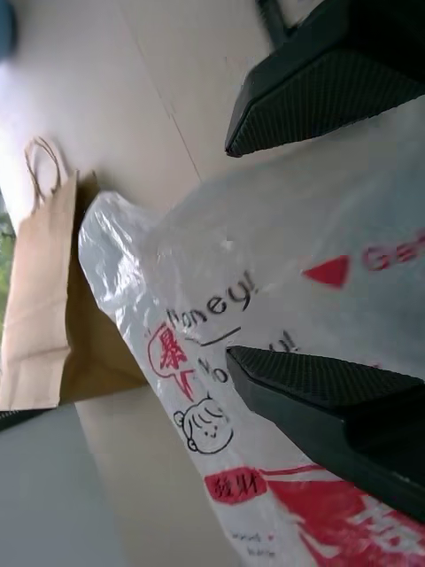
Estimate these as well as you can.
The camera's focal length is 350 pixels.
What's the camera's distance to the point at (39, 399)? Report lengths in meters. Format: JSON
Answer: {"estimate_m": 0.338}
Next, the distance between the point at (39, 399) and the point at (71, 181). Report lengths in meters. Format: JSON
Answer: {"estimate_m": 0.234}
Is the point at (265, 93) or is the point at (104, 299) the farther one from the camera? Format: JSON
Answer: {"estimate": "point at (104, 299)"}
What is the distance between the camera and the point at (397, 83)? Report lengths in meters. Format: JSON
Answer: {"estimate_m": 0.066}
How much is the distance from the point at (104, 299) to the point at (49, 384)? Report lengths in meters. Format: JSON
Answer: {"estimate_m": 0.162}
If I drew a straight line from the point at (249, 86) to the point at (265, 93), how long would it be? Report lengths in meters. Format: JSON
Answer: {"estimate_m": 0.008}
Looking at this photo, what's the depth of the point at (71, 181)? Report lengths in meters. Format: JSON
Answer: {"estimate_m": 0.392}
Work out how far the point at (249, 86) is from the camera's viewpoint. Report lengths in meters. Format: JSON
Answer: {"estimate_m": 0.078}
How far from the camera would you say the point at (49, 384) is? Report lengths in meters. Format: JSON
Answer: {"estimate_m": 0.330}
